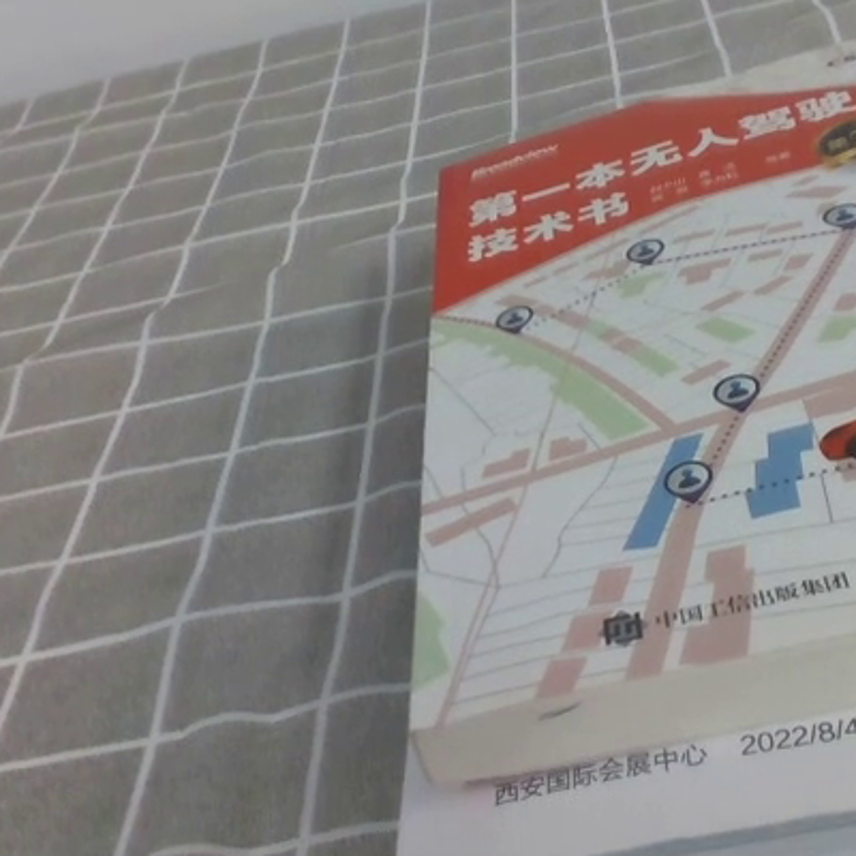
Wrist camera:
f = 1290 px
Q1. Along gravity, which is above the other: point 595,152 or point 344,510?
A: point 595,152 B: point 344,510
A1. A: point 595,152

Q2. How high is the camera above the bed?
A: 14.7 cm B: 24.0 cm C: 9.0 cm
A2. B: 24.0 cm

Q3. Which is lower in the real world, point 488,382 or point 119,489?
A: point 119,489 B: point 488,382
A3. A: point 119,489

